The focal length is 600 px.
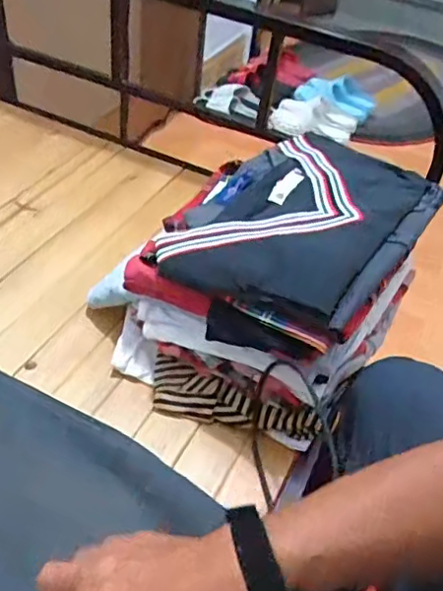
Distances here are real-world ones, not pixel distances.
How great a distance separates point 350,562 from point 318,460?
0.672 feet

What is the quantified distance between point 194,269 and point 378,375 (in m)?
0.209

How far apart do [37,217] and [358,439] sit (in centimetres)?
52.8

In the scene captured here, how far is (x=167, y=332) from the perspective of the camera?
62.3 cm

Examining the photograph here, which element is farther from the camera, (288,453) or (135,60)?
(135,60)

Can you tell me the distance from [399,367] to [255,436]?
0.158 metres

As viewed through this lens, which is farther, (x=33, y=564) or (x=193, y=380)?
(x=193, y=380)

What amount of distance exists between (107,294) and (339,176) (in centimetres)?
29.5

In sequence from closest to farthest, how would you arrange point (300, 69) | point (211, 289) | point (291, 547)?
point (291, 547)
point (211, 289)
point (300, 69)

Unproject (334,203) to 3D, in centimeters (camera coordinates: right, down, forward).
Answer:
(12.2, -9.9, 64.7)

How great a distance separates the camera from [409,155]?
2096 millimetres

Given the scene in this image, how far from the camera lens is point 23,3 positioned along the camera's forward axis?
3.221 feet

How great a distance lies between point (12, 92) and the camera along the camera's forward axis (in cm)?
109.1

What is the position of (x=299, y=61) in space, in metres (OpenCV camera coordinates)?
(0.318, -0.949, 2.432)

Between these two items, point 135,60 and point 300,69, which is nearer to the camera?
point 135,60

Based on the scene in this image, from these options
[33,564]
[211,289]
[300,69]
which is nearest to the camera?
[33,564]

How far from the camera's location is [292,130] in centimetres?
203.9

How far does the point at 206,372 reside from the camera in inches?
24.38

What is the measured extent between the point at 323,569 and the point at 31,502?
0.944ft

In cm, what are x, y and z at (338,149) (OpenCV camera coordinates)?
(14.7, -18.5, 75.8)

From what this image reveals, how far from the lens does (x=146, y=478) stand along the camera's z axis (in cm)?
54.4

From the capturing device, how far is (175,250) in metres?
0.583

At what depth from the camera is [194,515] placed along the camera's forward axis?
52.5 centimetres
